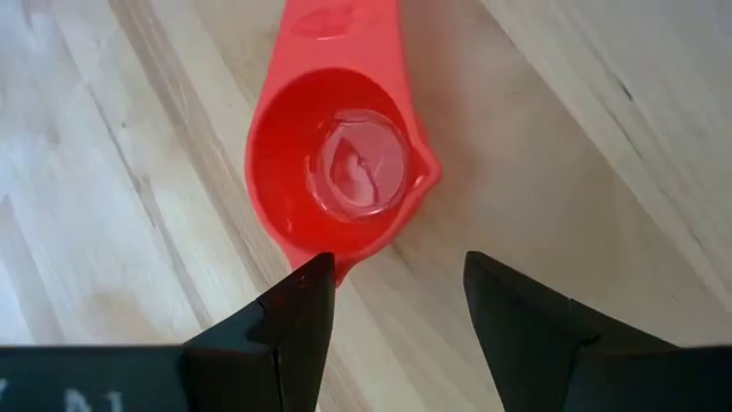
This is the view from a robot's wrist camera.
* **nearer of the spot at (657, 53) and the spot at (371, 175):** the spot at (657, 53)
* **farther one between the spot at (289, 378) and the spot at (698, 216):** the spot at (698, 216)
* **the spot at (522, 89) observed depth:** 4.4 in
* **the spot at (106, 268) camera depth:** 9.0 in
